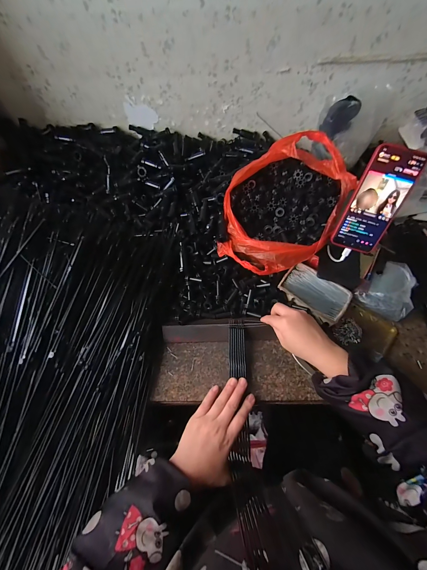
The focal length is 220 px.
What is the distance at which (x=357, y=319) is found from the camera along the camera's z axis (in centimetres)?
45.7

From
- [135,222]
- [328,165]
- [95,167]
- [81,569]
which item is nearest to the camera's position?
[81,569]

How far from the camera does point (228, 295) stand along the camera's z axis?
1.538 feet

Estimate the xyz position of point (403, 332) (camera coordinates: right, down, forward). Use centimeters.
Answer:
(37.5, 9.3, 44.0)

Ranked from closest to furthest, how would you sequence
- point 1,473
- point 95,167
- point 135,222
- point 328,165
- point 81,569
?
point 81,569
point 1,473
point 328,165
point 135,222
point 95,167

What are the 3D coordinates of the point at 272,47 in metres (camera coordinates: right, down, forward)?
(0.126, -0.510, 0.480)

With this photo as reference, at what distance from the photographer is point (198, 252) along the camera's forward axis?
480mm

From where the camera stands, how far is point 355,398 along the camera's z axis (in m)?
0.29

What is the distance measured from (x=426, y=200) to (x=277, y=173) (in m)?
0.48

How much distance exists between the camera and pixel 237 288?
473 millimetres

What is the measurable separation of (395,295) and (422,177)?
1.090 feet

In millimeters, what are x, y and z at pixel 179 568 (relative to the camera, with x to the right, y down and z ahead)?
(-34, 284, 224)

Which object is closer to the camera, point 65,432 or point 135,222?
point 65,432

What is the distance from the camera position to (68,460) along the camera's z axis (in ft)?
1.06

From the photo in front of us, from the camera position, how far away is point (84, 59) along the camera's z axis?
49.9cm

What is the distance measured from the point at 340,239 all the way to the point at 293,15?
1.486ft

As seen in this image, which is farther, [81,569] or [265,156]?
[265,156]

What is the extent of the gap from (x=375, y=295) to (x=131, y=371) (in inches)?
18.46

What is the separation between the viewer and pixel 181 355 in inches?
16.65

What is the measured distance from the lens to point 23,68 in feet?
1.68

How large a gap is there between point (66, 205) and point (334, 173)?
582 millimetres

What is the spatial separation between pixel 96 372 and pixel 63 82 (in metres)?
0.67

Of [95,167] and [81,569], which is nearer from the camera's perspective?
[81,569]
